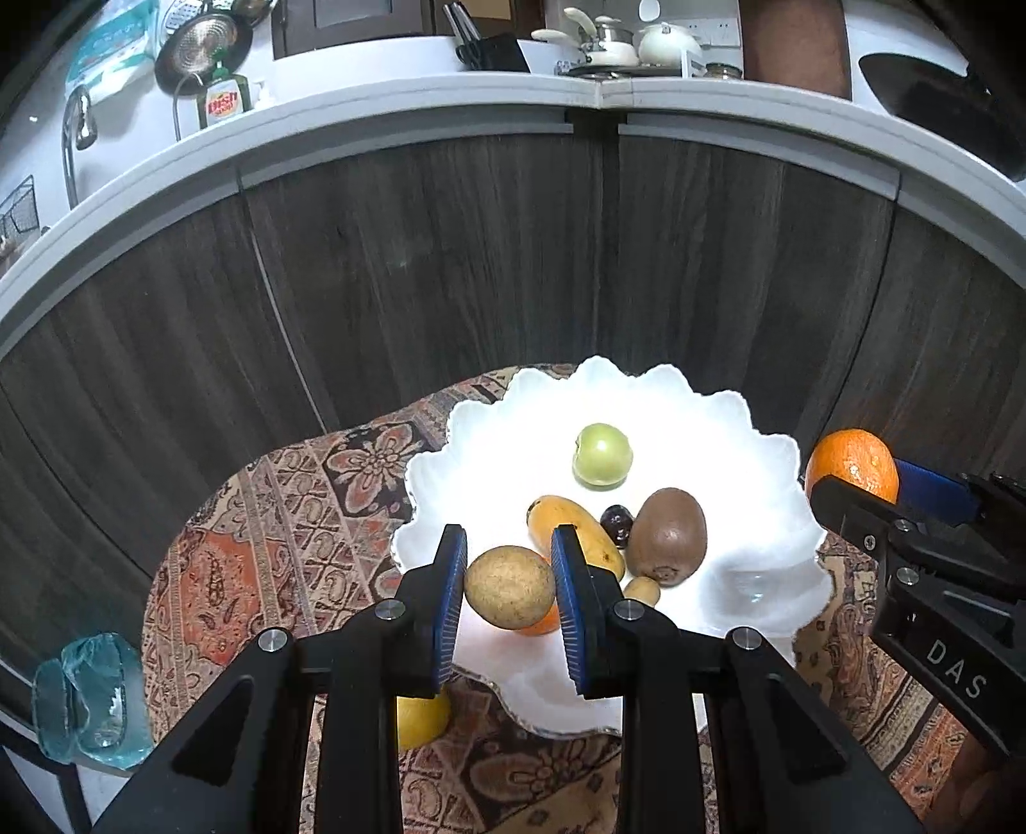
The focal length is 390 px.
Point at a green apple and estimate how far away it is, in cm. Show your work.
Pixel: (603, 455)
Opposite edges: (598, 487), (608, 424)
Size in the image = sqrt((608 - 598)^2 + (487 - 424)^2) = 64 px
True size: about 4.8 cm
Distance from the camera = focal length * true size / size in the image = 390 * 4.8 / 64 = 29.2 cm
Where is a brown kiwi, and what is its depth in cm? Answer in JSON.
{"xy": [667, 543], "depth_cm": 21.6}
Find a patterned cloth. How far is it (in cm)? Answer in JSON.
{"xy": [286, 545], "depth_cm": 28.5}
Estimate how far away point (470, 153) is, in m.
0.360
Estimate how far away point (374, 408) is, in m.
0.494
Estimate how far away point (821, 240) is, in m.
0.246
